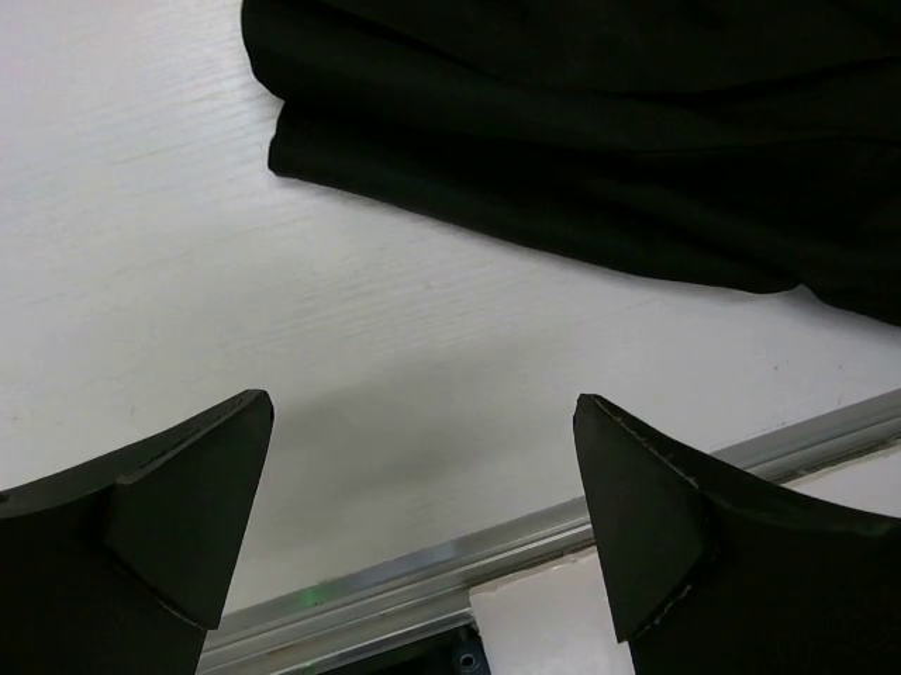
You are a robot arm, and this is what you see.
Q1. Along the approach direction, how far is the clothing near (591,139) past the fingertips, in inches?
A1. About 4.1 inches

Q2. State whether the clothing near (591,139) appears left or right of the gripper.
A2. Right

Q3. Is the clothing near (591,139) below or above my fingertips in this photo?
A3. Above

